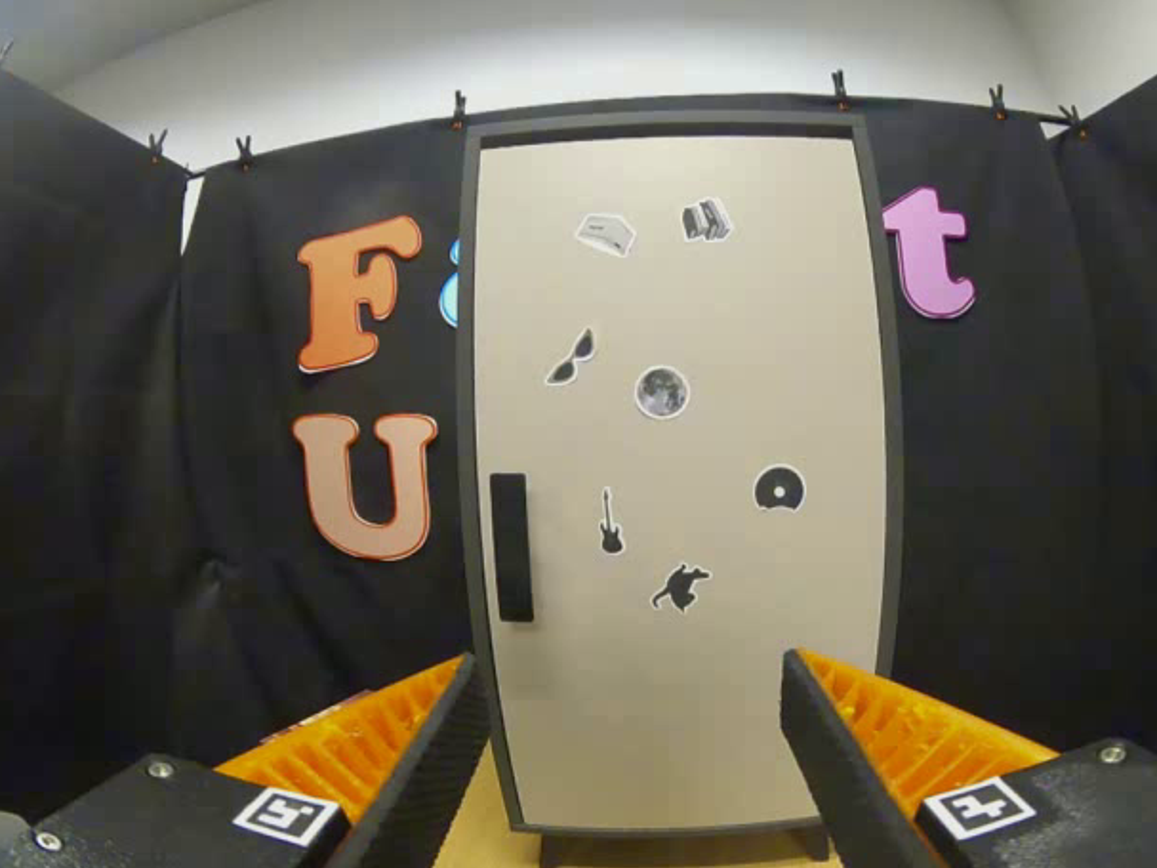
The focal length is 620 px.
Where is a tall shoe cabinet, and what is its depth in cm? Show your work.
Location: (677, 495)
Edge pixels: (476, 475), (899, 460)
Size in the image = sqrt((899 - 476)^2 + (475 - 460)^2) = 423 px
Real size ≈ 31.4 cm
Depth = focal length * real size / size in the image = 620 * 31.4 / 423 = 46.0 cm
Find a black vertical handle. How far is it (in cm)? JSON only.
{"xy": [511, 546], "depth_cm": 44.0}
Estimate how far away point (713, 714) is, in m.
0.430
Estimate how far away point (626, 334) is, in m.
0.442
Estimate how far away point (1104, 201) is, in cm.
93.9
